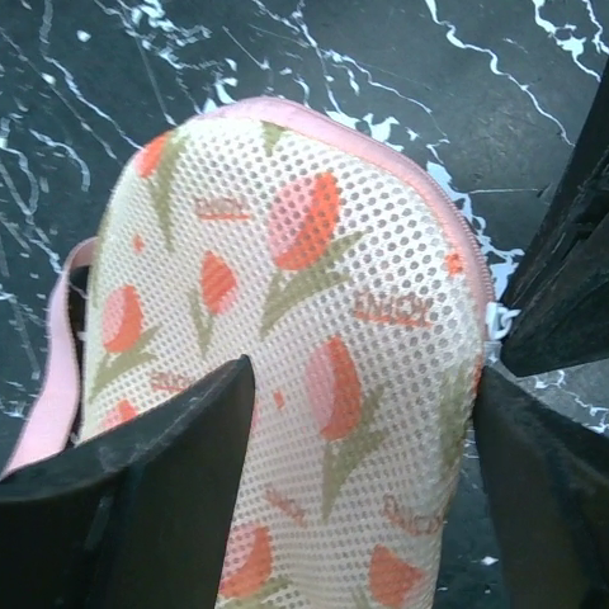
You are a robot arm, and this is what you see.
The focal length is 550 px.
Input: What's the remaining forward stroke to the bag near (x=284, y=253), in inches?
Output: About 1.0 inches.
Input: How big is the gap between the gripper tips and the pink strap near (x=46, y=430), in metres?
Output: About 0.191 metres.
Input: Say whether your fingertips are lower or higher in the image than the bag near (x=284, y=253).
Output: Lower.
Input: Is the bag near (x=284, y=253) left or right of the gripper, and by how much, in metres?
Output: 0.021 metres to the left.
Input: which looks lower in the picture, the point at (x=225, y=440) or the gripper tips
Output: The point at (x=225, y=440).
